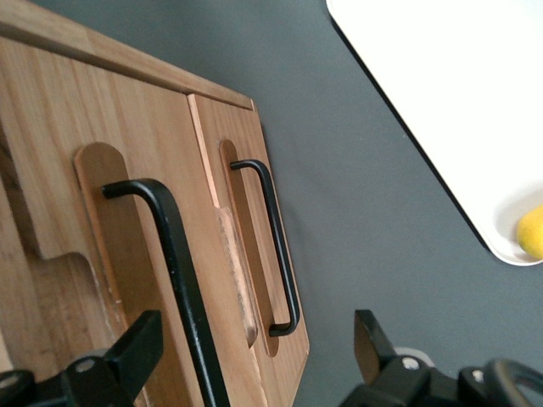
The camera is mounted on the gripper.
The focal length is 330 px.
Depth check: which is nearer the camera, the spot at pixel (179, 113) or the spot at pixel (57, 218)? Answer in a sentence.
=> Comparing the spot at pixel (179, 113) with the spot at pixel (57, 218), the nearer to the camera is the spot at pixel (57, 218).
which one is more distant the spot at pixel (345, 345) or the spot at pixel (242, 195)
Answer in a sentence.
=> Comparing the spot at pixel (242, 195) and the spot at pixel (345, 345), the more distant object is the spot at pixel (345, 345).
Check which of the spot at pixel (125, 20) and the spot at pixel (205, 94) is farther from the camera. Answer in a sentence.
=> Given the spot at pixel (125, 20) and the spot at pixel (205, 94), the farther one from the lens is the spot at pixel (125, 20).
How far into the scene is the spot at pixel (65, 253), counting from the camera? No need to be exact. Answer in a sentence.
=> The spot at pixel (65, 253) has a depth from the camera of 14 cm.
If you measured straight from the spot at pixel (65, 253) to the spot at pixel (125, 20) with a ruler, what would you get? No need to be exact. Answer in a sentence.
=> The straight-line distance between the spot at pixel (65, 253) and the spot at pixel (125, 20) is 42 cm.
Give the 3D distance separating the spot at pixel (179, 113) and the spot at pixel (57, 218). No need to be exact. Reply in plain English.
=> Straight-line distance, the spot at pixel (179, 113) to the spot at pixel (57, 218): 13 cm.
